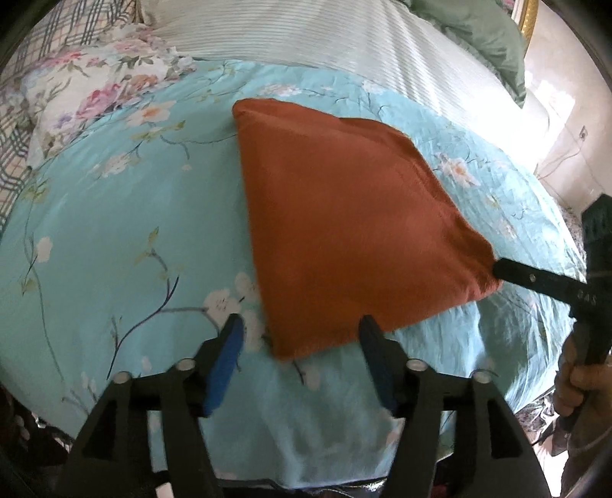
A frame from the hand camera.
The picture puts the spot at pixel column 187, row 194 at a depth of 20.5 centimeters.
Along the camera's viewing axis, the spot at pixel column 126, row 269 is 14.9 centimeters out.
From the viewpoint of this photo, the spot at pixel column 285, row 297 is 13.9 centimeters away.
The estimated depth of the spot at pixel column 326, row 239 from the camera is 16.3 centimeters.
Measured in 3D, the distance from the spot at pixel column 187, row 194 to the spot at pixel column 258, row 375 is 17.5 centimeters.
